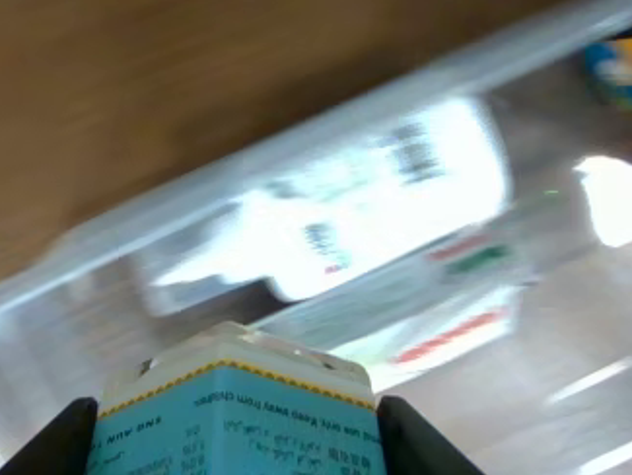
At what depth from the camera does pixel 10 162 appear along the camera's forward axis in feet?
0.795

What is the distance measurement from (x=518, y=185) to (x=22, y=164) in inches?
8.41

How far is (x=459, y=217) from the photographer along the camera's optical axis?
0.836 feet

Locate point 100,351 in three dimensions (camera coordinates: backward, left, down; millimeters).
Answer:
(-269, 95, 50)

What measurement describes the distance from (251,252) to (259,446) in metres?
0.168

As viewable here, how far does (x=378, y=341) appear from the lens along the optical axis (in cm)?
24.8

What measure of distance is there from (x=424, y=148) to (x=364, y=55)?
51 mm

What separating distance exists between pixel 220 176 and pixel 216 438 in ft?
0.650

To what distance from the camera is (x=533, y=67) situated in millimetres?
278

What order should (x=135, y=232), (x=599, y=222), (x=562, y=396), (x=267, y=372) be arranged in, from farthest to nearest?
(x=562, y=396), (x=599, y=222), (x=135, y=232), (x=267, y=372)

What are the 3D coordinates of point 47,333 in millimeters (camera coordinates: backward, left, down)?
(-263, 116, 42)

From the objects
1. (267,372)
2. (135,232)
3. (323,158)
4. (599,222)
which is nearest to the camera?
(267,372)

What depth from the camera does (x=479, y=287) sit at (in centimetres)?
25.0

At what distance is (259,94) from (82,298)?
0.375 feet

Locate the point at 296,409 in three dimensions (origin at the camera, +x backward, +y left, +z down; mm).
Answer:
(-80, 3, 21)

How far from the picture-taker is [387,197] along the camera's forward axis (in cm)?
24.3

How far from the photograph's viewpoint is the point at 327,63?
0.259m

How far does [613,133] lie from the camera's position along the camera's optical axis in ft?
0.967

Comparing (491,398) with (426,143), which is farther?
(491,398)

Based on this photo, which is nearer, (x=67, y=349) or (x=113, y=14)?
(x=113, y=14)

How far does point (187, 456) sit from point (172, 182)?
0.198m

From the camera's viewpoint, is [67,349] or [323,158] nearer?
[323,158]

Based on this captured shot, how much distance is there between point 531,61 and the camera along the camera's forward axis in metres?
0.277
